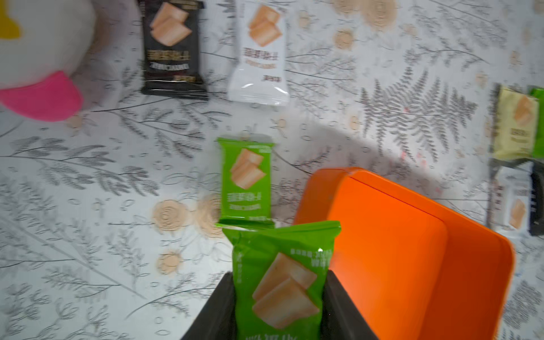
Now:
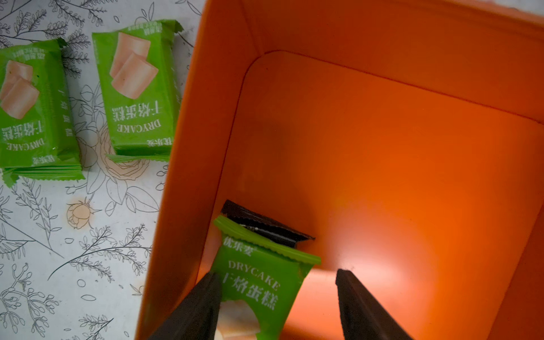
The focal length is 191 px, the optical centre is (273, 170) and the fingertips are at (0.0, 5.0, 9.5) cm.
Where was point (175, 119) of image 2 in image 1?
[269, 205]
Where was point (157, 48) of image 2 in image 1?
[267, 161]
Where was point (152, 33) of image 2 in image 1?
[266, 152]
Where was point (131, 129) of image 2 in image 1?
[238, 208]
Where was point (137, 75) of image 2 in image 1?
[249, 175]
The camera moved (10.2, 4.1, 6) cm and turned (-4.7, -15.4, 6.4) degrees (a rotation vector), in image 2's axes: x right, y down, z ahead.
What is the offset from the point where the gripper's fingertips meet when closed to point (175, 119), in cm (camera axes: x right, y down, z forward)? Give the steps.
Match in image 1: (269, 205)
Lens distortion: small
Without the rotation = (269, 205) rotated by (4.7, 15.4, -6.4) degrees = (324, 187)
Parallax in x = 324 - 175 = 149 px
Pixels from centre = 324 - 273 = 51 px
Depth = (focal length × move right - pixels from centre × move ahead) / parallax = (191 × 10.2 - 51 × 6) / 149 = (1948.2 - 306) / 149 = 1642.2 / 149 = 11.0 cm
Right of the camera = (x - centre x) × depth / focal length = (175 - 273) × 11.0 / 191 = -5.6 cm
Down from the camera = (y - centre y) × depth / focal length = (119 - 170) × 11.0 / 191 = -2.9 cm
Offset = (right, down, depth) - fingertips = (-5.6, -2.9, 11.0) - (0.0, 5.0, 9.5) = (-5.6, -7.9, 1.5) cm
Between the fingers? no
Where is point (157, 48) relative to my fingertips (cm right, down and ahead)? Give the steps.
Match in image 1: (267, 161)
Lens distortion: small
Without the rotation = (267, 161) rotated by (4.7, 15.4, -6.4) degrees = (317, 142)
Parallax in x = 317 - 157 = 160 px
Pixels from centre = 317 - 273 = 44 px
Depth = (focal length × move right - pixels from centre × move ahead) / parallax = (191 × 10.2 - 44 × 6) / 160 = (1948.2 - 264) / 160 = 1684.2 / 160 = 10.5 cm
Right of the camera ≈ -6.4 cm
Down from the camera ≈ -6.3 cm
Offset = (right, down, depth) - fingertips = (-6.4, -6.3, 10.5) - (0.0, 5.0, 9.5) = (-6.4, -11.3, 1.0) cm
Between the fingers? no
